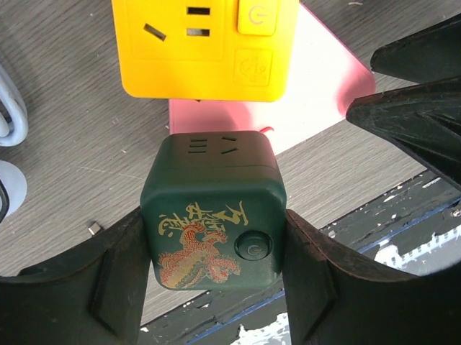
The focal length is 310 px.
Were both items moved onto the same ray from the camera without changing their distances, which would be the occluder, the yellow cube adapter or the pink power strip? The yellow cube adapter
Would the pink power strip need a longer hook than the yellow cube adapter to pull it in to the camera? Yes
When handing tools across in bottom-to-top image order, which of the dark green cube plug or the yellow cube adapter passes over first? The dark green cube plug
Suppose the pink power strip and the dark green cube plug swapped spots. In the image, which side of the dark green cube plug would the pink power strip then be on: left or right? Left
